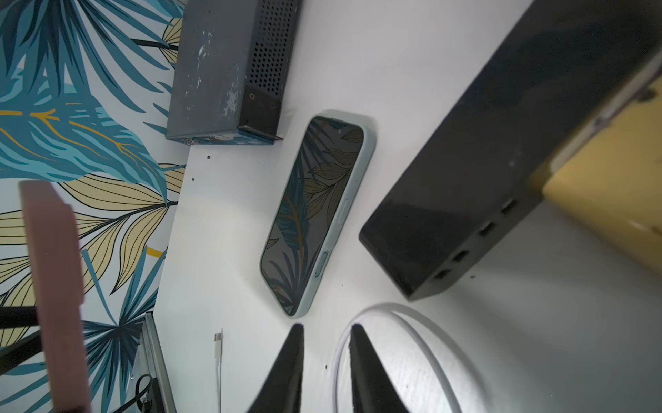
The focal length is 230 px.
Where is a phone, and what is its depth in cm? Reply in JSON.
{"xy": [336, 148], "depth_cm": 17.3}
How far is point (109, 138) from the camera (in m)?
0.50
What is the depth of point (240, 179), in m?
0.31
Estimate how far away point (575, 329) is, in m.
0.08
